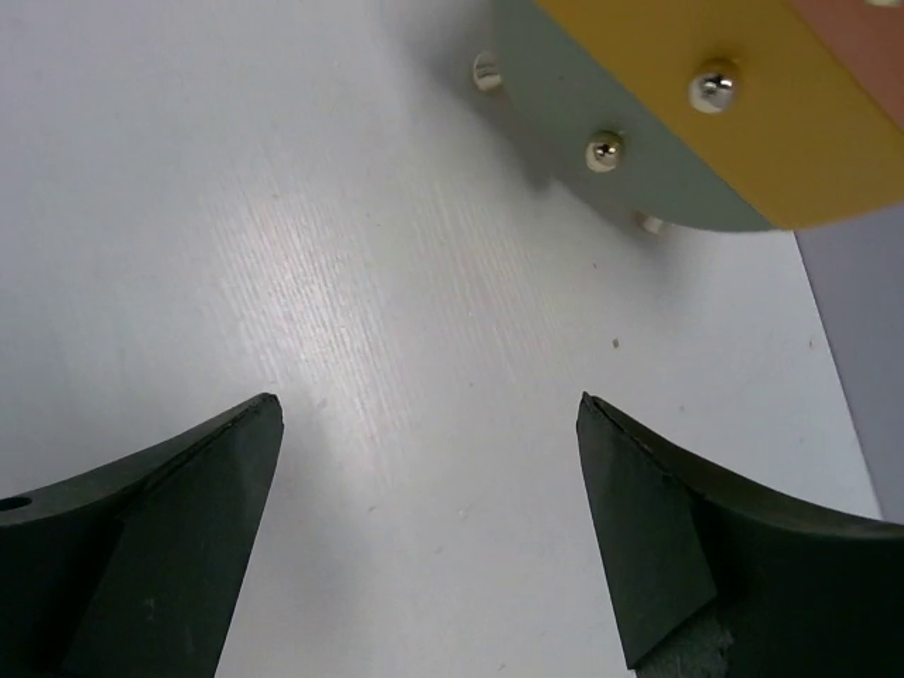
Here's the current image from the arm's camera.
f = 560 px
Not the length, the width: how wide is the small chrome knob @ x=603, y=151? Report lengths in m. I'd estimate 0.021m.
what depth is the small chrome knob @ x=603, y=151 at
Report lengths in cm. 31.2cm or so.
